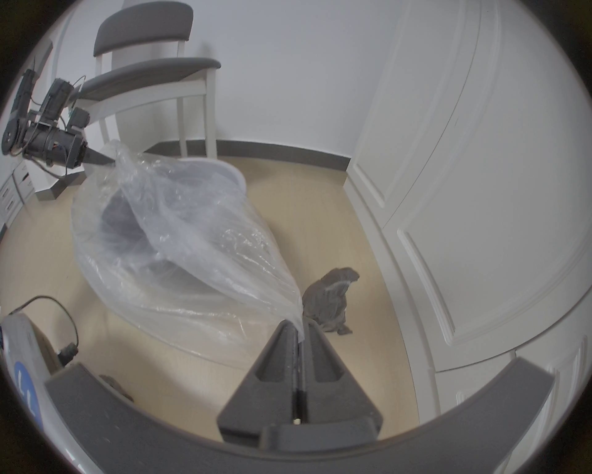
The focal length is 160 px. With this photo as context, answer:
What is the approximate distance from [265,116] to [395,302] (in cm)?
92.6

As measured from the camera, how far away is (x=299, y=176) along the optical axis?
765mm

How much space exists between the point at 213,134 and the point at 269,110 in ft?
1.414

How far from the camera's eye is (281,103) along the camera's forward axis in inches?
24.64

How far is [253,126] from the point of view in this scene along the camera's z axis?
699 mm

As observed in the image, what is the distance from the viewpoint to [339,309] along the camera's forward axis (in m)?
0.201

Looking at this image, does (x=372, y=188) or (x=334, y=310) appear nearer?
(x=334, y=310)

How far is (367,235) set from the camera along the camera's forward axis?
21.54 inches

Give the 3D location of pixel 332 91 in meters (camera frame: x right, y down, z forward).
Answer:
(0.174, -0.691, 0.585)

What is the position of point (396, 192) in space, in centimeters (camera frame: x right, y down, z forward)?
(28.1, -12.5, 39.0)

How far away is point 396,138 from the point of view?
38.0 cm

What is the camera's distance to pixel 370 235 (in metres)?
0.532

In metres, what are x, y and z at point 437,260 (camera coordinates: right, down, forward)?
(0.288, 0.047, 0.255)

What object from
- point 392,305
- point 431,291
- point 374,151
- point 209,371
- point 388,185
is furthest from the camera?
point 374,151

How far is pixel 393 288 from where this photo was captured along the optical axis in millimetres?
387

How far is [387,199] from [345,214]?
0.669 ft

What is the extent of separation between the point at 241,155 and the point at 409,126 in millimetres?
789

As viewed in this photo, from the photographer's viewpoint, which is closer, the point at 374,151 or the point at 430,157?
the point at 430,157

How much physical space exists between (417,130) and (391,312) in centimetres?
48.3

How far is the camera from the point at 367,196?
0.530 metres

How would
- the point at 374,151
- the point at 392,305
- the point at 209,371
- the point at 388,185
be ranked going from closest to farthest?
the point at 209,371 → the point at 392,305 → the point at 388,185 → the point at 374,151

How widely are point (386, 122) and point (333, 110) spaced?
0.363 m

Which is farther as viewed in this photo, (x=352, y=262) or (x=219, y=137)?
(x=219, y=137)
